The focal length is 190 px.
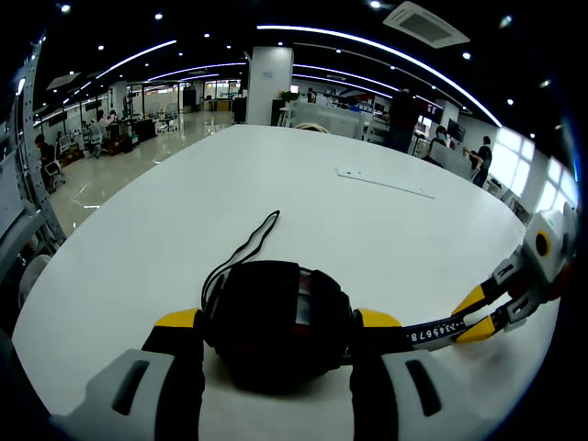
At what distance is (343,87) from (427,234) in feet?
20.493

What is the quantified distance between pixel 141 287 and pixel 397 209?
16.14 inches

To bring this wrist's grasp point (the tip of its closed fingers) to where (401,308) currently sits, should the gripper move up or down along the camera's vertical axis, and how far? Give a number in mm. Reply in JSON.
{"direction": "down", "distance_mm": 29}

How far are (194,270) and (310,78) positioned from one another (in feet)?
21.015

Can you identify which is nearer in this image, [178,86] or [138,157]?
[138,157]

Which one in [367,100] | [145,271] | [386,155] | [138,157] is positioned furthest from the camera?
[367,100]

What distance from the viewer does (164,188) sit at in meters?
0.301

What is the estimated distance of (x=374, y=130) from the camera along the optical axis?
269.5 centimetres

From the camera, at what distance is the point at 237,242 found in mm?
217

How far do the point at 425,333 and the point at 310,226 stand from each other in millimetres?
193

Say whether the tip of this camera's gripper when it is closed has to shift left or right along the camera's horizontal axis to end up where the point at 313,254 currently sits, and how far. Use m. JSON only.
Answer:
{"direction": "right", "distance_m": 0.027}

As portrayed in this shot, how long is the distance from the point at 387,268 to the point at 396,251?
0.141 ft

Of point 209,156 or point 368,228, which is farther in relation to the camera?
point 209,156

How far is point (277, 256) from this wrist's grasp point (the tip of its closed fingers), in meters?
0.095

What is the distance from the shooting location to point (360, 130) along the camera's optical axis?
1.026 meters

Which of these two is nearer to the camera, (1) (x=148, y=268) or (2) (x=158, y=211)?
(1) (x=148, y=268)

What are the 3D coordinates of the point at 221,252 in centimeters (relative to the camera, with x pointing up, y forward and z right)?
(-3.1, 20.2, -7.1)

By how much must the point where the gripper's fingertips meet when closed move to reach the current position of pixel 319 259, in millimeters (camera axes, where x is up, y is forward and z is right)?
(19, 94, 32)

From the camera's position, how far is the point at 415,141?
277.8 cm

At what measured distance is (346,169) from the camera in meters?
0.463

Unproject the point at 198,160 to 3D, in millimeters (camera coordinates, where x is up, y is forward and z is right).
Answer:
(154, 422, -215)

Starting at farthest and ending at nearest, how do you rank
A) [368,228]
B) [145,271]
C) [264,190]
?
[264,190]
[368,228]
[145,271]

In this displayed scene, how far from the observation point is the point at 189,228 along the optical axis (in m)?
0.226

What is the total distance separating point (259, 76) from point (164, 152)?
3222mm

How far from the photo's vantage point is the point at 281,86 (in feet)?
13.503

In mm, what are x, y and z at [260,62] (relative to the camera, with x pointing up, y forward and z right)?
(4186, 3736, -685)

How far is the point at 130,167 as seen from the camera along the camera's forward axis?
2.196 meters
